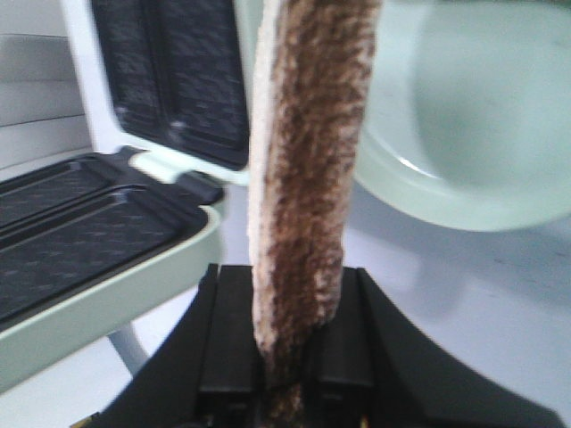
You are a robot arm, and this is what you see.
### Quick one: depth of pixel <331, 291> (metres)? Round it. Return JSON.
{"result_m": 0.09}

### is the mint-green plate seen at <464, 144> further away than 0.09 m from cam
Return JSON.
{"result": true}

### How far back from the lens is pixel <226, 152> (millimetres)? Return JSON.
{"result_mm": 283}

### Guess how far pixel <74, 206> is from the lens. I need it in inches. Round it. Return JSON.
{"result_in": 13}

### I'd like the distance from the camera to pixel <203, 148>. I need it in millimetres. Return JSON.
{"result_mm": 308}

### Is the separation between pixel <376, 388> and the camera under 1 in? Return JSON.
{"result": false}

